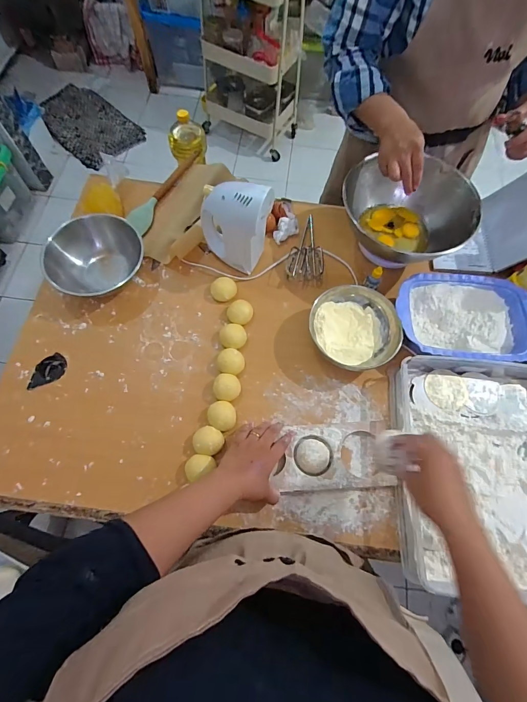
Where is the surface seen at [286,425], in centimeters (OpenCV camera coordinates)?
(4.1, 13.4, 59.5)

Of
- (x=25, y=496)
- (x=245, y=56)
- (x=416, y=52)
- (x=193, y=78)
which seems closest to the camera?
(x=25, y=496)

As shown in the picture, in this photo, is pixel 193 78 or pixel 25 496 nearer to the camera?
pixel 25 496

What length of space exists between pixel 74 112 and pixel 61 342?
1.938 meters

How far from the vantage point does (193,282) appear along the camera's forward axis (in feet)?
2.362

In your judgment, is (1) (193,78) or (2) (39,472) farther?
(1) (193,78)

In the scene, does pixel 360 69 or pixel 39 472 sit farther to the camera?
pixel 360 69

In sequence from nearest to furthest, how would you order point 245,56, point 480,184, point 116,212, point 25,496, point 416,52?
point 25,496 → point 416,52 → point 116,212 → point 245,56 → point 480,184

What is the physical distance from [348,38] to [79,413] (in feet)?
2.806

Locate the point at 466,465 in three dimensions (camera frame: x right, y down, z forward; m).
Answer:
(0.345, 0.195, 0.569)

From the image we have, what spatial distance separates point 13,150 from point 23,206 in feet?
0.751

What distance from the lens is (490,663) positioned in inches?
12.60

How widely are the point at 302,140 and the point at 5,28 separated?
5.850 feet

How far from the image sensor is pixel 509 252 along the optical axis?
0.724 m

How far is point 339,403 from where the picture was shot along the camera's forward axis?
2.052 ft

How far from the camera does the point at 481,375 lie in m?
0.620

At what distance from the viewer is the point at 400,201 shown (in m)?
0.709

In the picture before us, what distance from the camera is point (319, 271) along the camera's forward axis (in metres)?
0.717

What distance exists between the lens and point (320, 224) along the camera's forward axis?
777mm

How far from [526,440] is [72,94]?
2664mm

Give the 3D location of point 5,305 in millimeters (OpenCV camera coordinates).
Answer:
(-1158, -203, 1498)

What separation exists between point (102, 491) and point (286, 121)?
1937 millimetres

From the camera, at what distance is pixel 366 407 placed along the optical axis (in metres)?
0.624
